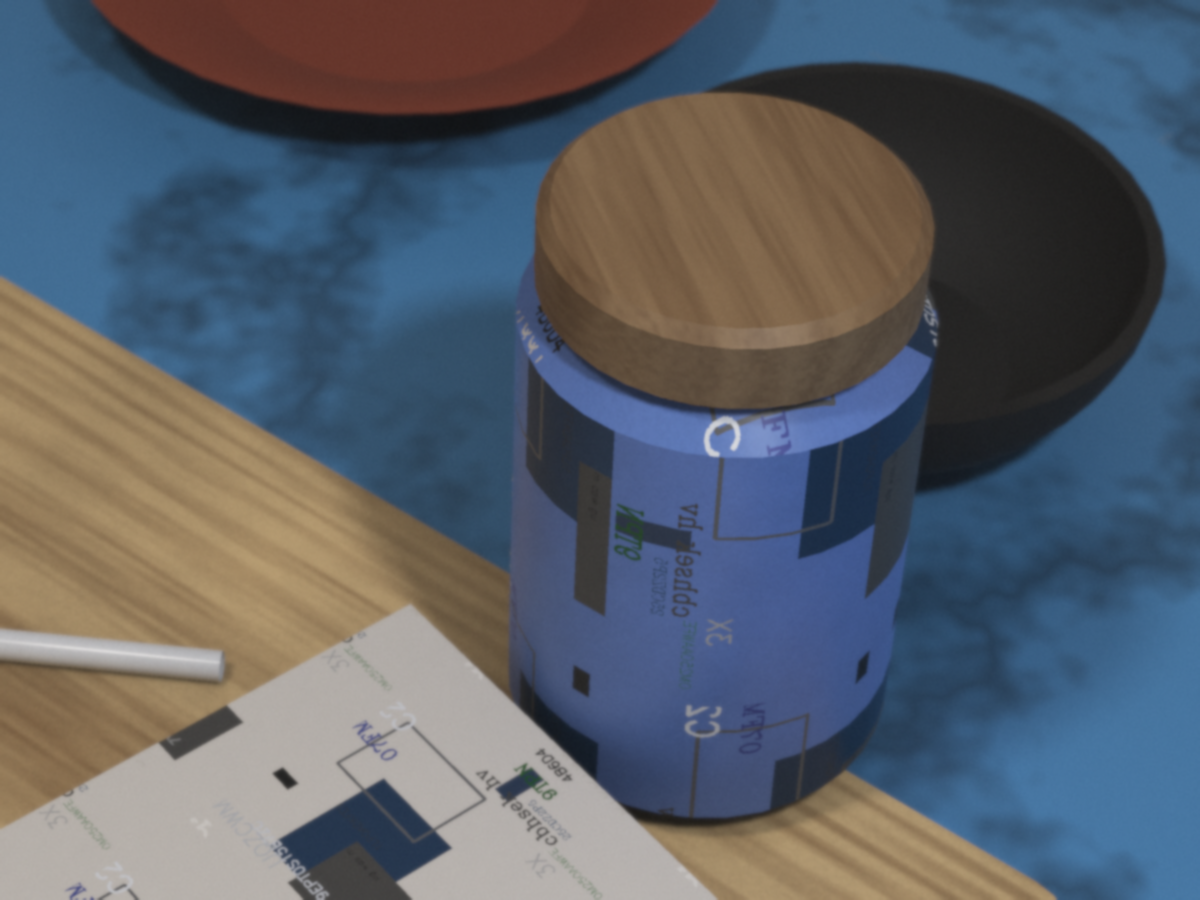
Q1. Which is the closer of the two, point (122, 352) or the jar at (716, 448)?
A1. The jar at (716, 448).

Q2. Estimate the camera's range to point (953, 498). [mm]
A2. That's 549 mm.

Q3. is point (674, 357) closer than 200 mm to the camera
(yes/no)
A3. No

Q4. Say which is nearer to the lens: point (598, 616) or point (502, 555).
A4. It's point (598, 616).

